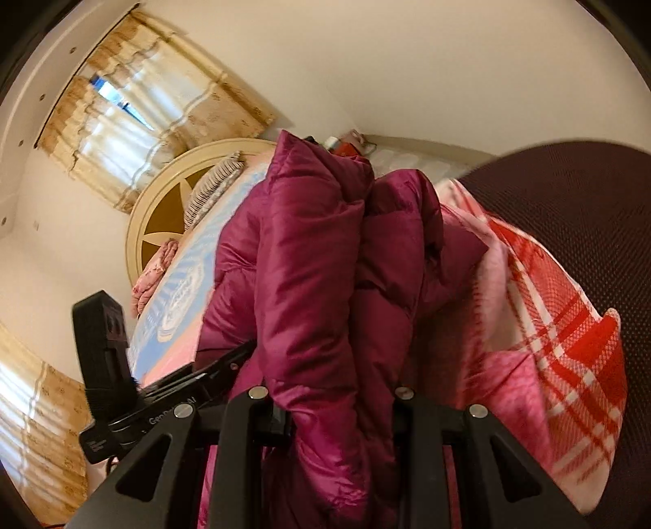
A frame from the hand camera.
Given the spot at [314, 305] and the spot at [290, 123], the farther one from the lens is the spot at [290, 123].
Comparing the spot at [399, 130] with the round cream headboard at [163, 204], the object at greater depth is the round cream headboard at [163, 204].
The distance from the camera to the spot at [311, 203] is 9.0 cm.
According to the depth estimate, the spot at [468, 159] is 111.0 cm from the camera.
